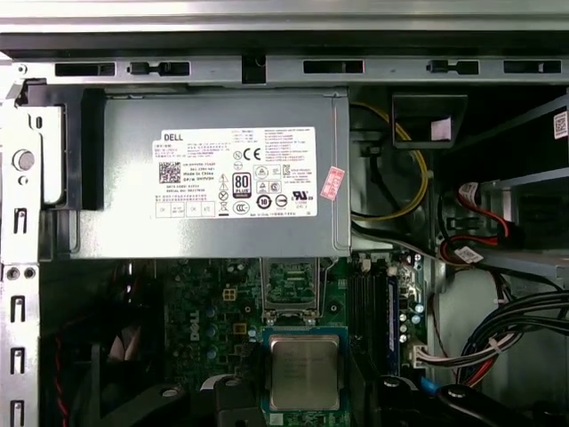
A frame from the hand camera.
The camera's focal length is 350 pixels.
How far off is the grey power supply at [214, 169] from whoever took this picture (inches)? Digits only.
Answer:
6.6
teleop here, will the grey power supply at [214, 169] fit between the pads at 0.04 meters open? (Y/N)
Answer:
N
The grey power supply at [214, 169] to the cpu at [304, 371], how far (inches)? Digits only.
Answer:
3.9
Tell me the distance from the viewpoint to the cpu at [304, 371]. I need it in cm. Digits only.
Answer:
15.0
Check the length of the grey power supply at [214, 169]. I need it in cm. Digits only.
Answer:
11.6
